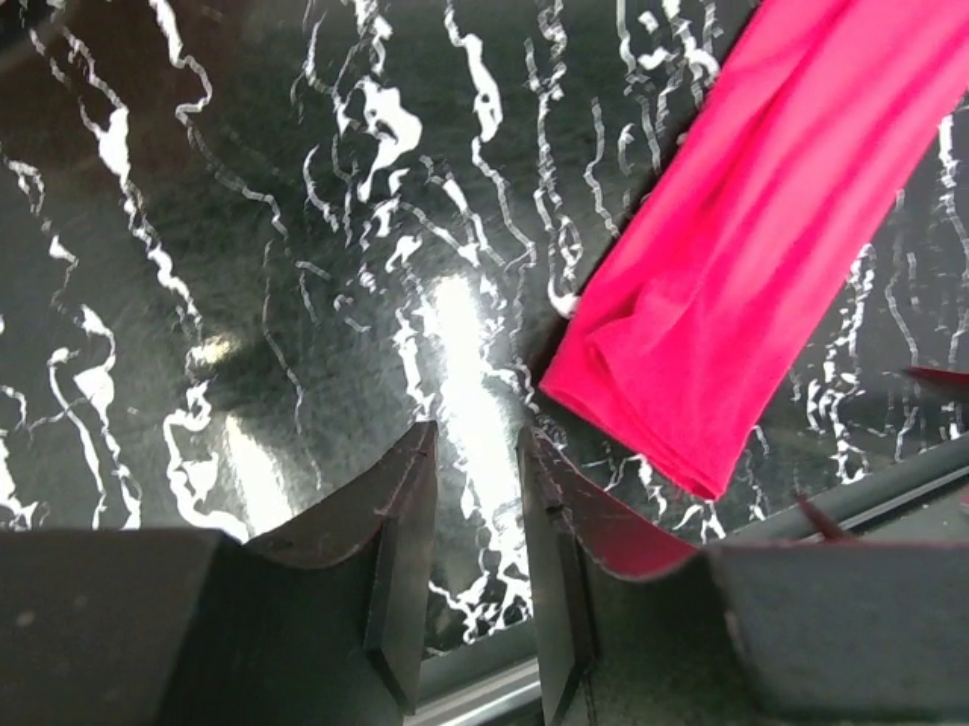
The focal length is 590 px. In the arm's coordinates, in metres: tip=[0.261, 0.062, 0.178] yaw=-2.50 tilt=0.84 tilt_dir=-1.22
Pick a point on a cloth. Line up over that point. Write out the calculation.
Cloth: at (698, 313)
Where the gripper would land: (382, 381)
Offset right in the picture ≈ 0.187 m
Offset up in the picture ≈ 0.039 m
Picture right, in the arm's axes = (cos(yaw), sin(yaw)) = (cos(-2.50), sin(-2.50)) = (-0.801, -0.598)
Picture up, in the arm's axes = (-sin(yaw), cos(yaw)) = (0.598, -0.801)
Move = offset right × picture right + offset up × picture up = 0.187 × (-0.801, -0.598) + 0.039 × (0.598, -0.801) = (-0.126, -0.143) m
Target = tip + move = (0.261, 0.062) + (-0.126, -0.143) = (0.135, -0.081) m
Distance to move = √((-0.126)² + (-0.143)²) = 0.191 m
Lined up before moving (within 0.02 m)? 0.191 ≥ 0.02, so no
